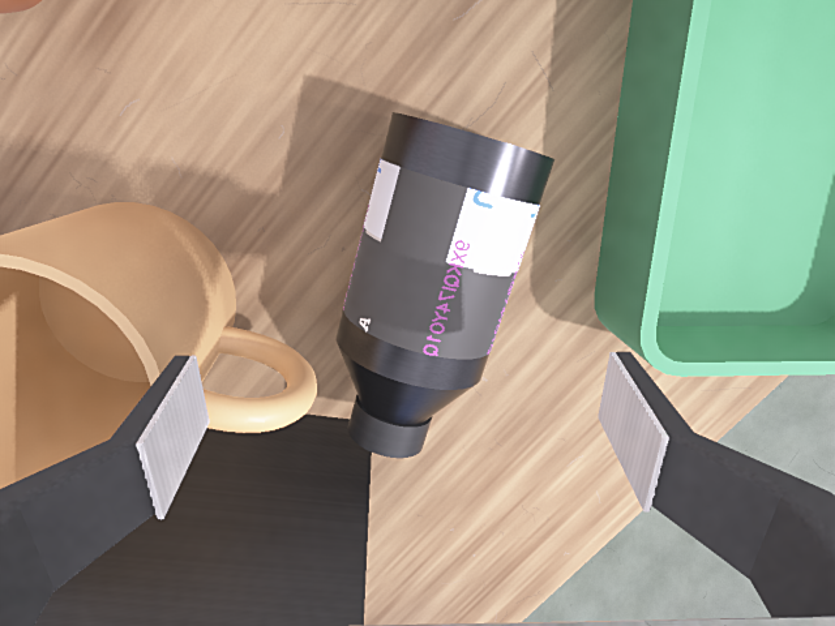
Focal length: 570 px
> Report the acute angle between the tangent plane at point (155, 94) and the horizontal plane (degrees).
Around 0°
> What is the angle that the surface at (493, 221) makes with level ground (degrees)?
Around 17°
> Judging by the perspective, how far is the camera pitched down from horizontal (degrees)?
Around 71°
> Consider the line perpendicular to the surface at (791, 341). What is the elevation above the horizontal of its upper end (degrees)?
Around 0°
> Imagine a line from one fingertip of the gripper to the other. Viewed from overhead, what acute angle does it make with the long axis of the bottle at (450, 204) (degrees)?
Around 74°
